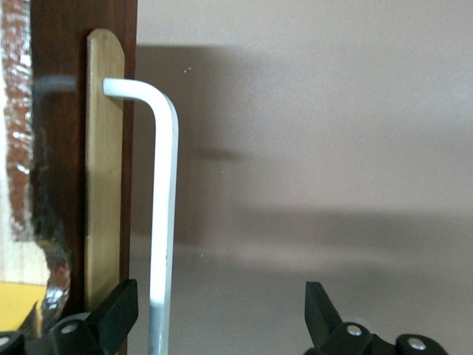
<question>How far must the fingertips go to be at the handle seen at 115,88?
Options: 1191 millimeters | 552 millimeters | 119 millimeters | 256 millimeters</question>
<answer>119 millimeters</answer>
<question>How far must the fingertips go to be at the yellow block seen at 18,297?
Options: 96 millimeters | 200 millimeters | 46 millimeters</question>
<answer>96 millimeters</answer>
